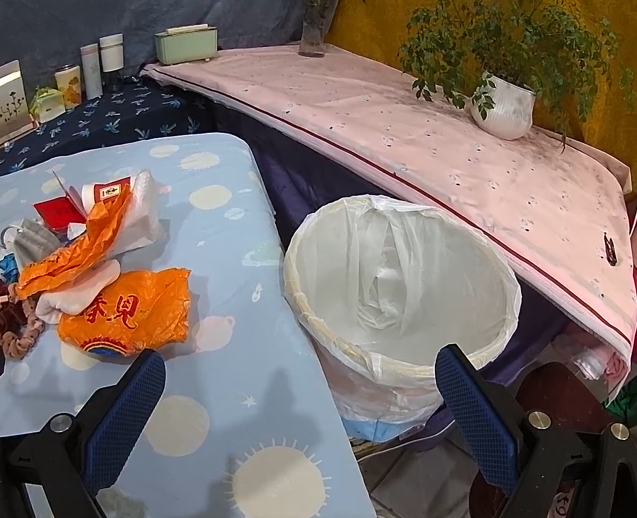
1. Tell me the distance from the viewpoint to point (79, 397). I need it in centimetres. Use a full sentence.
The z-distance from the camera to point (79, 397) is 20 cm.
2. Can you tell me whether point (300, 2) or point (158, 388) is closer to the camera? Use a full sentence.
Between point (300, 2) and point (158, 388), the one more in the foreground is point (158, 388).
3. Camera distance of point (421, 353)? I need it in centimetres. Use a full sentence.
From the viewpoint of this photo, point (421, 353) is 46 cm away.
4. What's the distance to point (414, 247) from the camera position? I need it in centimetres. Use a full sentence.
Point (414, 247) sits 44 cm from the camera.
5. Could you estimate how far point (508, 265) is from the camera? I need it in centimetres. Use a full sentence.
In camera coordinates, point (508, 265) has a depth of 34 cm.
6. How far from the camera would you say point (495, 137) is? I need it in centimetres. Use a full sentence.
Point (495, 137) lies at roughly 66 cm from the camera.
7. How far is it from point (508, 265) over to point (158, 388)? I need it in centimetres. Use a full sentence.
The direct distance between point (508, 265) and point (158, 388) works out to 36 cm.
